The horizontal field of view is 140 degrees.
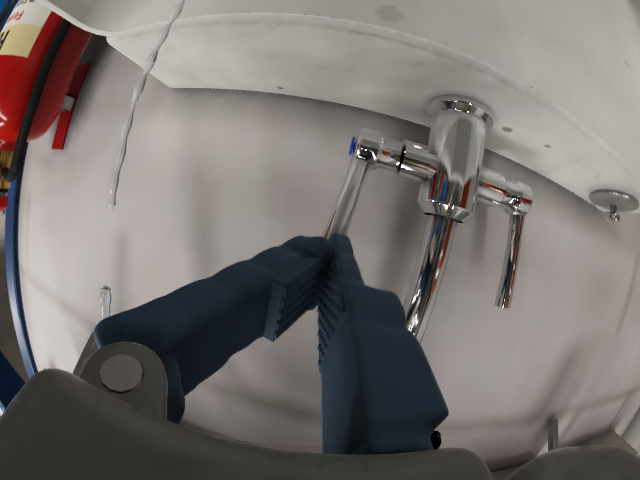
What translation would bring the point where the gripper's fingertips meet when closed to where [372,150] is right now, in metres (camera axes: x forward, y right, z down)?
(0.011, 0.031, -0.066)

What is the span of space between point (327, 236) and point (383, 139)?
72mm

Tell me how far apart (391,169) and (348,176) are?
0.101ft

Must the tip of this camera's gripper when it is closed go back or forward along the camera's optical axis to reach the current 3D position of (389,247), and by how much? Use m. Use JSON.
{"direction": "forward", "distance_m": 0.082}

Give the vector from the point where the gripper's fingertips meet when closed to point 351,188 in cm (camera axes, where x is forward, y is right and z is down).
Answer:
(1.2, 1.7, -4.1)

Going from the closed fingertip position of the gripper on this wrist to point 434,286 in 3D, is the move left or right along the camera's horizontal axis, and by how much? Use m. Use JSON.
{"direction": "right", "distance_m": 0.075}

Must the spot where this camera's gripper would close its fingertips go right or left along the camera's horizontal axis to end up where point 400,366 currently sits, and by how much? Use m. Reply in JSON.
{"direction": "right", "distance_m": 0.017}

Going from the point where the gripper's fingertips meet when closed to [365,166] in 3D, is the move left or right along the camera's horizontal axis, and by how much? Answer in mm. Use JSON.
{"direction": "right", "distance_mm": 27}

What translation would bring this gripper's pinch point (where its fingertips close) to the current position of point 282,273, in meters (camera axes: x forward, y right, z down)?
(-0.053, -0.015, 0.002)

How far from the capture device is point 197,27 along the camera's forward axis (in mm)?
113

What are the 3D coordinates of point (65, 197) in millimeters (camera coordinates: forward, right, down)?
(243, -359, -60)

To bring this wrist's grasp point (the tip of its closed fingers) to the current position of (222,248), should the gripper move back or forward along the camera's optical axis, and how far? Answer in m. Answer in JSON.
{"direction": "forward", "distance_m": 0.090}

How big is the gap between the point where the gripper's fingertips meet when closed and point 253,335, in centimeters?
6.6

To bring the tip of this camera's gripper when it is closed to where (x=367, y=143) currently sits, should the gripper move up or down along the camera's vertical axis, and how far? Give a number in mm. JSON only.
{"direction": "up", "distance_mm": 70}

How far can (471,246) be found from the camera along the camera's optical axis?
222 millimetres

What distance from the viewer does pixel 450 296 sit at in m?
0.227

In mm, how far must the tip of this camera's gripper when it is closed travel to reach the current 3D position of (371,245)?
93

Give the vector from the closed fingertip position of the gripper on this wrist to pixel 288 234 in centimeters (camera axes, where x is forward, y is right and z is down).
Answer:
(8.5, -2.9, -1.5)

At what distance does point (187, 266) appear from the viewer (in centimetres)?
23.8
